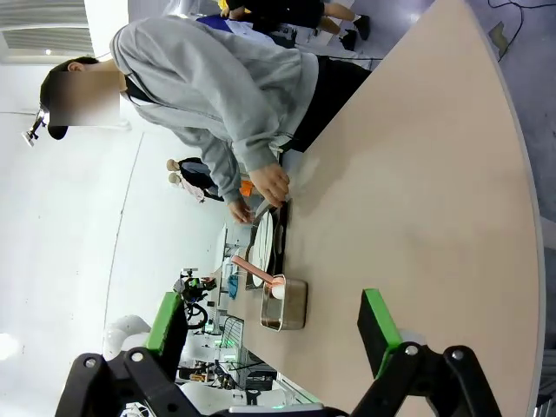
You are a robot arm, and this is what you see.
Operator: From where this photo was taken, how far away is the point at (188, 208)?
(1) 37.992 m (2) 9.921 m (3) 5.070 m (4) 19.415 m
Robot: 3
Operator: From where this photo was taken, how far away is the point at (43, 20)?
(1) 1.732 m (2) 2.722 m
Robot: 2
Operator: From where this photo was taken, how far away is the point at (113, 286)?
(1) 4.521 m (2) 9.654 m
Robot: 1
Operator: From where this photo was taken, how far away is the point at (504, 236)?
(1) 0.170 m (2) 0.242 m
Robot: 2
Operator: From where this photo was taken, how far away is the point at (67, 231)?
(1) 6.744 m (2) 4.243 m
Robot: 2
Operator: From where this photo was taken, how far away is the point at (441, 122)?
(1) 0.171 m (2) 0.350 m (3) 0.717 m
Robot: 2
